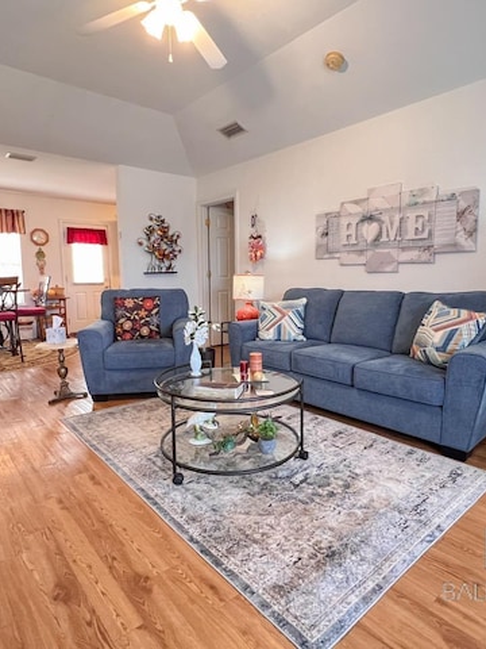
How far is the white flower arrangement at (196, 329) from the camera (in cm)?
246.7
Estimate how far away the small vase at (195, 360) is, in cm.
252.0
